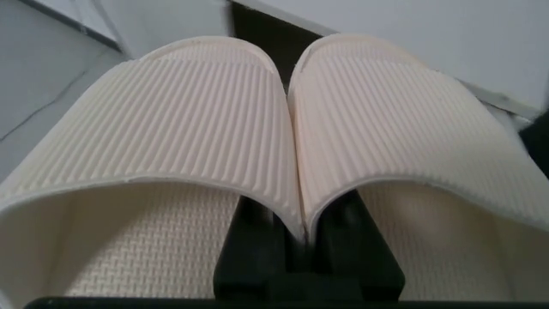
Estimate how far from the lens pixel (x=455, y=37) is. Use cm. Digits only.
40.8

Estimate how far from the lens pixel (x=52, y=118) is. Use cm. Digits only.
113.5

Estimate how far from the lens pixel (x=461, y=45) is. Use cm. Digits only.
41.3

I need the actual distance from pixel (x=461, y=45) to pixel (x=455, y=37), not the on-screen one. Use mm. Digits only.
17

